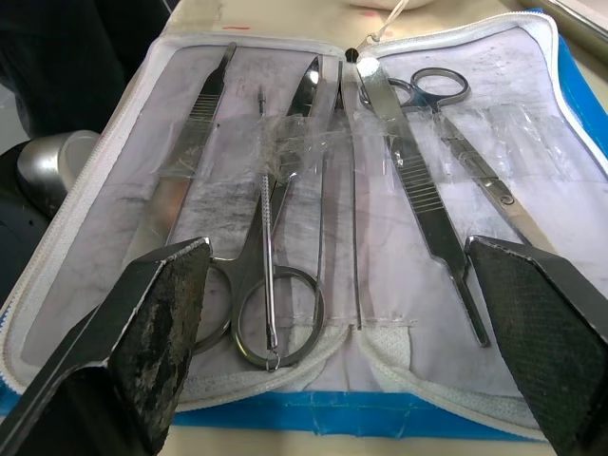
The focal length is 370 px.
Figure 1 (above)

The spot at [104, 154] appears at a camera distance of 13.1 centimetres.
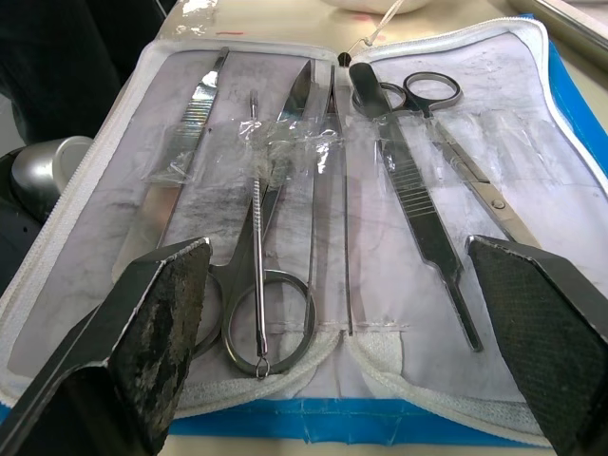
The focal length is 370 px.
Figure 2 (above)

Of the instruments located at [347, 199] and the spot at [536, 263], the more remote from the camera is the instruments located at [347, 199].
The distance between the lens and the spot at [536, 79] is 15.1 centimetres.
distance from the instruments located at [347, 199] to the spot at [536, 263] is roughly 5.8 centimetres
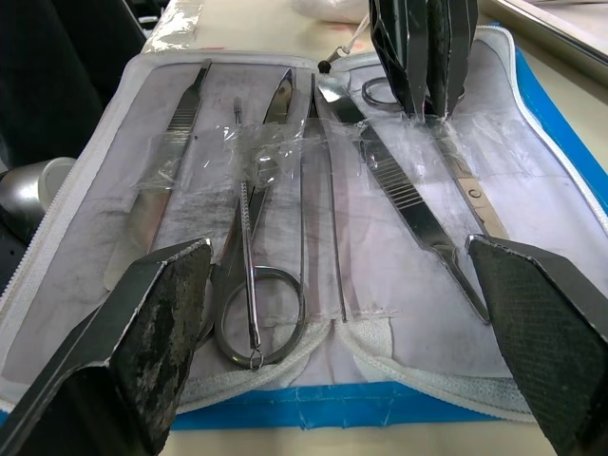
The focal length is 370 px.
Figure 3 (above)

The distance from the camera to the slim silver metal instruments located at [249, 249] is 10.3 centimetres.
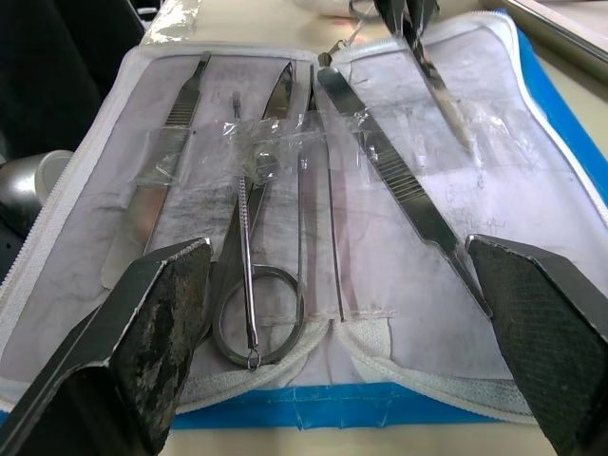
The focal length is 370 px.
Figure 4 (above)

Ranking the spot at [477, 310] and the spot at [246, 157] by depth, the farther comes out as the spot at [246, 157].
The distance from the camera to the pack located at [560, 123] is 13.6 centimetres.
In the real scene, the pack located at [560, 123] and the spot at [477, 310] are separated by 9.1 centimetres, point to point.
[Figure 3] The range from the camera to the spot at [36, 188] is 29.6 centimetres.
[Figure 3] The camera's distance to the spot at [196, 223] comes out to 11.2 centimetres.
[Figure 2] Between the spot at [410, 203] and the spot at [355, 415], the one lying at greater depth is the spot at [410, 203].
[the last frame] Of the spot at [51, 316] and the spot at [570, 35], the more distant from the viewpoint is the spot at [570, 35].
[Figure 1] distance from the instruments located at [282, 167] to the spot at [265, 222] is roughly 2.2 centimetres
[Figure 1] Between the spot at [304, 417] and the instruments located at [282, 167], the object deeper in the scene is the instruments located at [282, 167].
